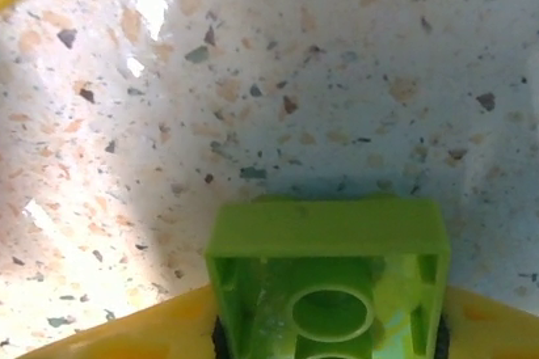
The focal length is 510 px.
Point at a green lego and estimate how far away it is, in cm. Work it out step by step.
Position in the image: (328, 286)
Edges: (222, 319), (438, 319)
Span in the image = 438 − 222 = 216 px
Physical span ≈ 3.1 cm
Distance = focal length × physical span ÷ span in the image = 510 × 3.1 ÷ 216 = 7.3 cm
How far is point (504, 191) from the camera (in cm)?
7.8
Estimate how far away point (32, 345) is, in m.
0.101
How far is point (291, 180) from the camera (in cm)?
7.7
